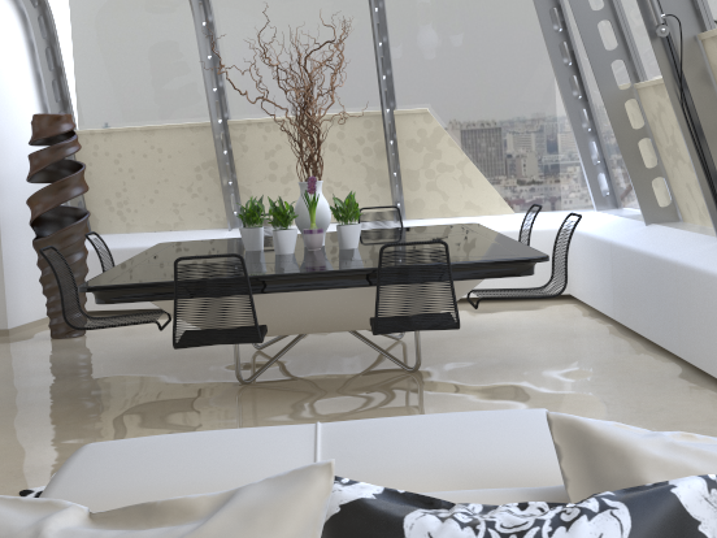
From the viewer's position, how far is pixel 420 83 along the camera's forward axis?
1007 centimetres

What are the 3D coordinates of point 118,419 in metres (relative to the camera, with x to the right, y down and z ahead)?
(-1.30, 0.81, 6.36)

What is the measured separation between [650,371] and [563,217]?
341 cm

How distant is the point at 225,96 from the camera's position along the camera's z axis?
10.4 m

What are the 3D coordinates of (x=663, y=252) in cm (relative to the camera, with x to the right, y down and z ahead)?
(187, -10, 700)

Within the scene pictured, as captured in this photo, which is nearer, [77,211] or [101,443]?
[101,443]

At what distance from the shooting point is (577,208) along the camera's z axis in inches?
403

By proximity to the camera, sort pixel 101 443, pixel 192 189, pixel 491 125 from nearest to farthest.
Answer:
pixel 101 443, pixel 491 125, pixel 192 189

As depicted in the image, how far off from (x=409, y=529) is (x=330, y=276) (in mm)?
4541

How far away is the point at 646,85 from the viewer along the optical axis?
7.72 metres

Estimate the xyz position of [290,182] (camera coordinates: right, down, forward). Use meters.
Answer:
(-0.62, -0.80, 10.59)

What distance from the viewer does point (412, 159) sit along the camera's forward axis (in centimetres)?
1029

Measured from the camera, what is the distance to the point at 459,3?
31.9 feet

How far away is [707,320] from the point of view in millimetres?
6170

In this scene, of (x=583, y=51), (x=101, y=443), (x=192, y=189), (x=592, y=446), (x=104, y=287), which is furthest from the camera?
(x=192, y=189)

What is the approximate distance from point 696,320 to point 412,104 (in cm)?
442

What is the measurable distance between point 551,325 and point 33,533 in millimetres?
7238

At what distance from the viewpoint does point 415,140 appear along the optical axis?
10213mm

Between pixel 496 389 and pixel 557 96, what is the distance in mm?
4160

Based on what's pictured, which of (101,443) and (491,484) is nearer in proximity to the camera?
(491,484)

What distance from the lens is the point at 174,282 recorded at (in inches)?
223

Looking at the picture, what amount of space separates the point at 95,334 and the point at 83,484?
7837mm

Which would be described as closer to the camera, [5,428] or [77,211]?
[5,428]
